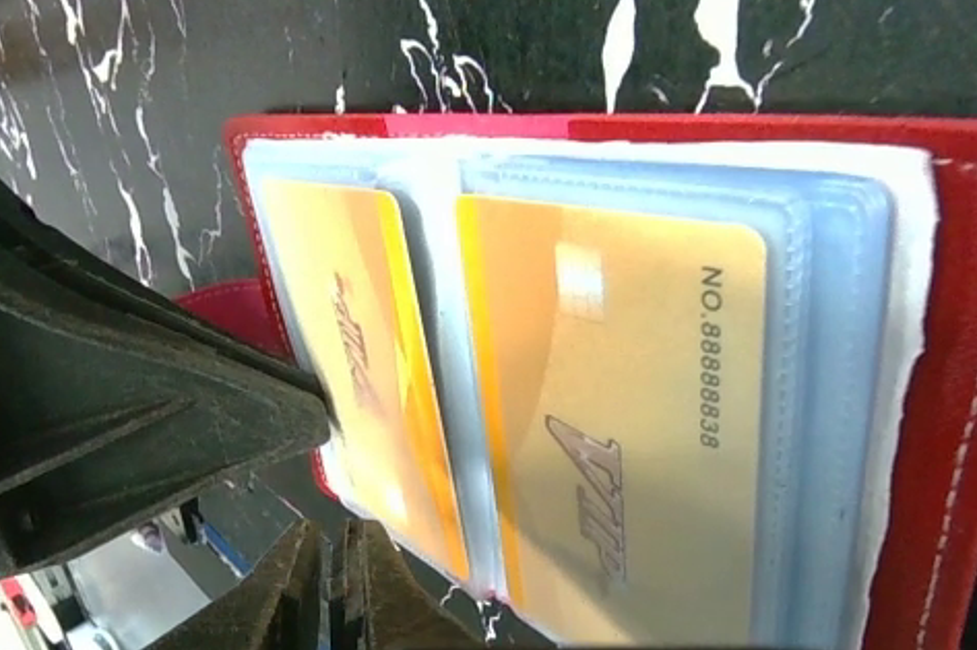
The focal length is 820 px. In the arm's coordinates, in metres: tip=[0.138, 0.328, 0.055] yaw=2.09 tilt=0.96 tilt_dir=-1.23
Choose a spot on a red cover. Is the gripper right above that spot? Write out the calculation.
Red cover: at (973, 372)
Spot straight below the gripper: (452, 468)
Gap right in the picture ≈ 0.067 m
Gap up in the picture ≈ 0.065 m
Picture right, in the arm's axes = (cos(yaw), sin(yaw)) = (cos(2.09), sin(2.09)) = (-0.496, 0.868)
Picture up, in the arm's axes = (-sin(yaw), cos(yaw)) = (-0.868, -0.496)
Move = gap right * picture right + gap up * picture up = 0.067 * (-0.496, 0.868) + 0.065 * (-0.868, -0.496) = (-0.090, 0.026) m
New position = tip + move = (0.138, 0.328) + (-0.090, 0.026) = (0.048, 0.354) m
Distance to move = sqrt((-0.090)^2 + 0.026^2) = 0.094 m
Lined up (within 0.02 m)? 0.094 >= 0.02, so no
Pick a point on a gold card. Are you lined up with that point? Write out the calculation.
Gold card: at (614, 320)
Spot straight below the gripper: (452, 468)
Gap right in the picture ≈ 0.028 m
Gap up in the picture ≈ 0.052 m
Picture right, in the arm's axes = (cos(yaw), sin(yaw)) = (cos(2.09), sin(2.09)) = (-0.496, 0.868)
Picture up, in the arm's axes = (-sin(yaw), cos(yaw)) = (-0.868, -0.496)
Move = gap right * picture right + gap up * picture up = 0.028 * (-0.496, 0.868) + 0.052 * (-0.868, -0.496) = (-0.059, -0.001) m
New position = tip + move = (0.138, 0.328) + (-0.059, -0.001) = (0.079, 0.327) m
Distance to move = sqrt((-0.059)^2 + (-0.001)^2) = 0.059 m
Lined up (within 0.02 m)? 0.059 >= 0.02, so no
